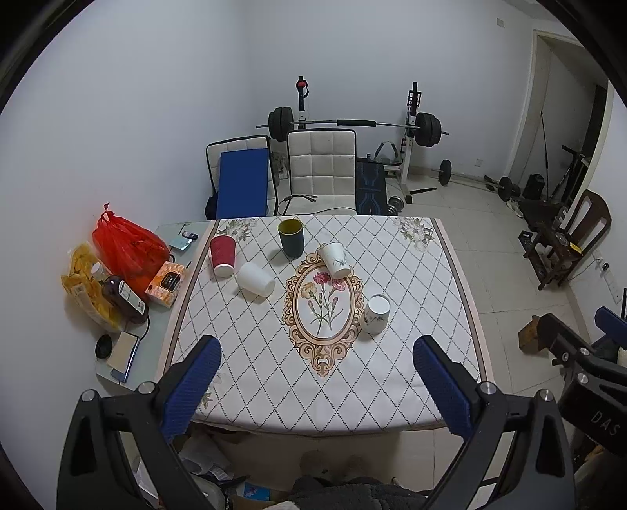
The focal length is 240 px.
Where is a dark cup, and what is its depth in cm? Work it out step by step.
Pixel: (290, 229)
Edges: (288, 219), (297, 257)
Span in the image = sqrt((297 - 288)^2 + (257 - 219)^2) = 39 px
Real span: about 12.2 cm
Distance from the camera = focal length * real span / span in the image = 240 * 12.2 / 39 = 75.1 cm
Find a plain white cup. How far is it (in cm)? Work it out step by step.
Pixel: (251, 277)
Edges: (239, 270), (273, 290)
Span in the image = sqrt((273 - 239)^2 + (290 - 270)^2) = 39 px
Real span: about 11.3 cm
Distance from the camera = focal length * real span / span in the image = 240 * 11.3 / 39 = 69.5 cm
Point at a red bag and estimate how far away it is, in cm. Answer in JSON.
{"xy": [133, 254], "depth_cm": 63.3}
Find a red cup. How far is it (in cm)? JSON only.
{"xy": [223, 245], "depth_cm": 72.9}
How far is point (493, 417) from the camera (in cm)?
5.4
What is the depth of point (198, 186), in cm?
127.8
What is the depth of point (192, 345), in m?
0.59
